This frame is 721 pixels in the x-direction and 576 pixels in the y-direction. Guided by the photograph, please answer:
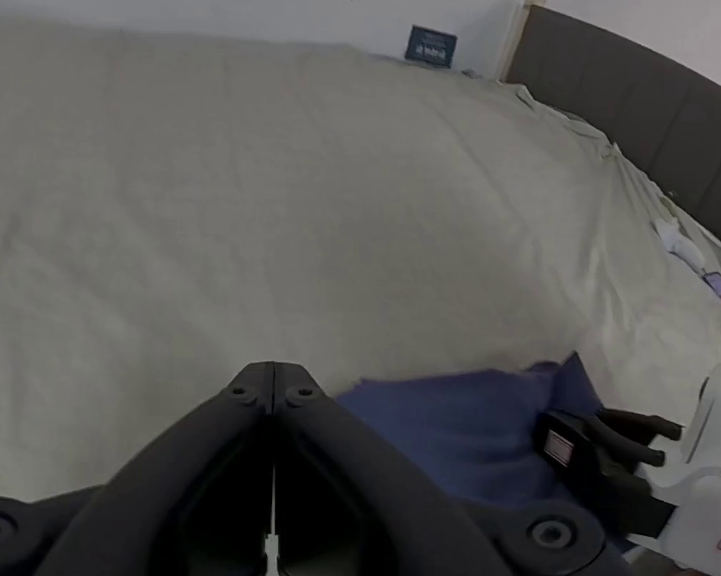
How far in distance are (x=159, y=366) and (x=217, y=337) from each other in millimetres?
45

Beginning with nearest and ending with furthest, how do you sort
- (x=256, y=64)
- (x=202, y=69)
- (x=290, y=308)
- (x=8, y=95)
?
1. (x=290, y=308)
2. (x=8, y=95)
3. (x=202, y=69)
4. (x=256, y=64)

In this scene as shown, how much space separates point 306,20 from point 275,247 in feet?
3.071

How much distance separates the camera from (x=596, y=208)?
0.612 meters

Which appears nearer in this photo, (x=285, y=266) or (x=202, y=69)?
(x=285, y=266)

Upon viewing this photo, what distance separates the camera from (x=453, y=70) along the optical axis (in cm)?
120.8

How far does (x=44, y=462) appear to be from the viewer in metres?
0.161

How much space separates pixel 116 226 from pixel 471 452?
1.032ft

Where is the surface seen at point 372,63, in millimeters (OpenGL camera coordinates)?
(48, 559, -917)

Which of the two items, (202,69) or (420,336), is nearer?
(420,336)

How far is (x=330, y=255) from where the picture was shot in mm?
356

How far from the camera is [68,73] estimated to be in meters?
0.450

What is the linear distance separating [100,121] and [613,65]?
112.9 centimetres

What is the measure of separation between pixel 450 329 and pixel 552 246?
239mm

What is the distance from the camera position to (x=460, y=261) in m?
0.413

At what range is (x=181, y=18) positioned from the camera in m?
0.822

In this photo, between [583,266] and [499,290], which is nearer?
[499,290]

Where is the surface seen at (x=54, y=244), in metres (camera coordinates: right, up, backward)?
(-0.234, 0.022, -0.251)

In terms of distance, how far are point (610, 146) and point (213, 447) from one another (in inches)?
42.38

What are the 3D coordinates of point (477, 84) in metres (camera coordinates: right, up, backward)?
(0.360, 0.559, -1.045)

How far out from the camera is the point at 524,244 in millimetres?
477

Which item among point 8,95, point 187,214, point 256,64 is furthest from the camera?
point 256,64

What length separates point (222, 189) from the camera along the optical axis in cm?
37.0
